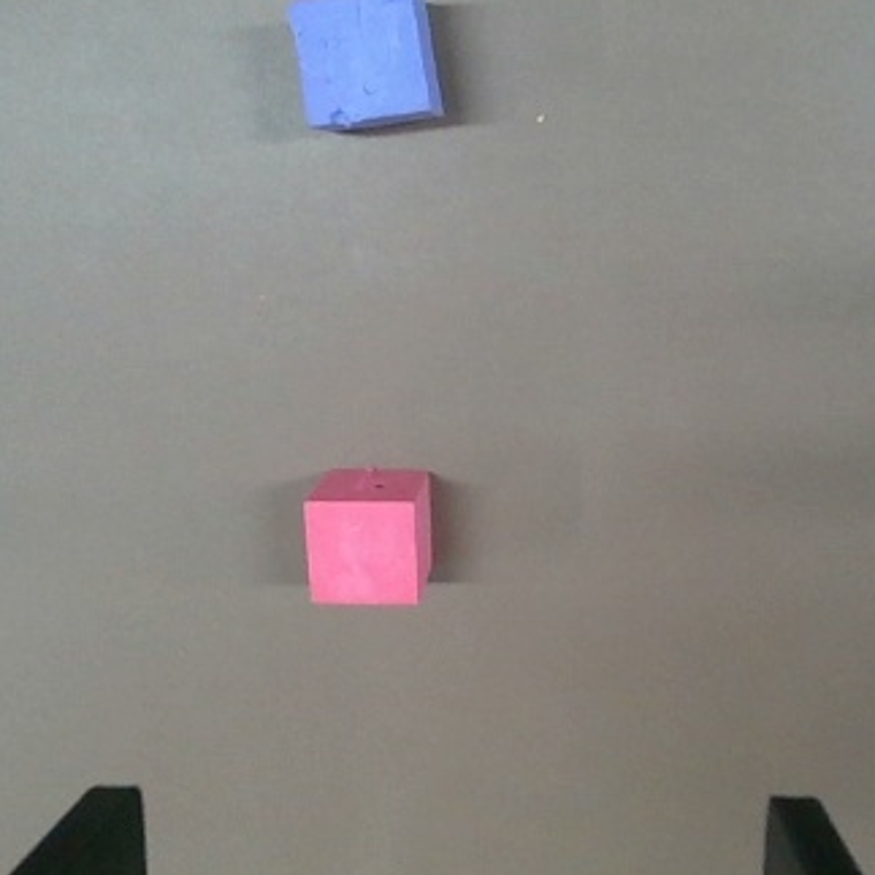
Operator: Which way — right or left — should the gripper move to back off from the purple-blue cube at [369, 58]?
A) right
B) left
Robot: A
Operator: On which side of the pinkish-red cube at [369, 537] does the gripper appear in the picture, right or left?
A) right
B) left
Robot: A
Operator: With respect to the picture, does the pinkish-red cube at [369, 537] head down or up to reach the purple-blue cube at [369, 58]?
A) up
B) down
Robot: A
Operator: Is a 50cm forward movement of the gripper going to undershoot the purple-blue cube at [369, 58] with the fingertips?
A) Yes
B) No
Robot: B
